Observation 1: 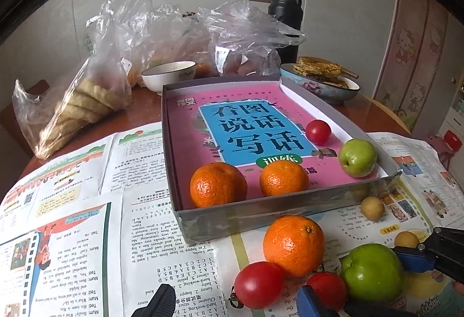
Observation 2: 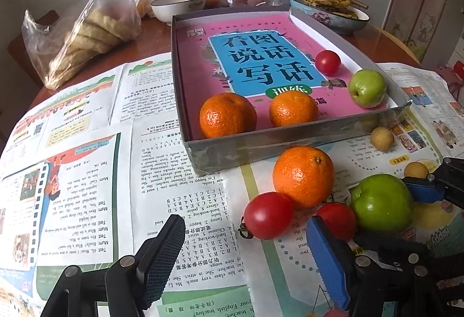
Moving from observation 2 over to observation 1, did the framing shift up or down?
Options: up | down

up

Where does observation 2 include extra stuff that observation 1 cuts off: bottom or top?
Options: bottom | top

bottom

